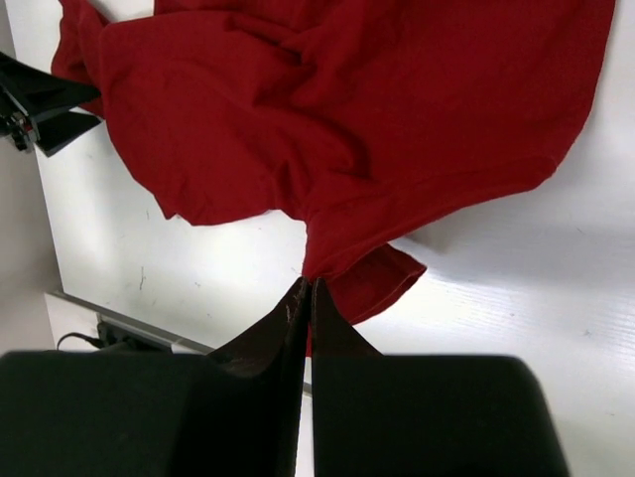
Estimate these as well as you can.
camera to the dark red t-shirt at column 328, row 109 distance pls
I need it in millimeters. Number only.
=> 319
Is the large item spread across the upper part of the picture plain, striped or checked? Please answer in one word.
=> Plain
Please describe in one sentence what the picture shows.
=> A crumpled dark red piece of clothing or cloth lies on a white surface, with black gripper jaws in the foreground and another black gripper-like device at the left edge.
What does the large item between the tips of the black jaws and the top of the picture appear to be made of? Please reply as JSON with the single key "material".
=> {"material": "fabric"}
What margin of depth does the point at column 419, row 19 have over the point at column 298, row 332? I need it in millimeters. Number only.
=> 172
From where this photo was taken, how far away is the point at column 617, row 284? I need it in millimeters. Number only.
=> 248
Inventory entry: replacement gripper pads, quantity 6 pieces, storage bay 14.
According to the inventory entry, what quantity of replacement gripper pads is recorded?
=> 6 pieces
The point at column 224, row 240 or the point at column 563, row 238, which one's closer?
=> point at column 563, row 238
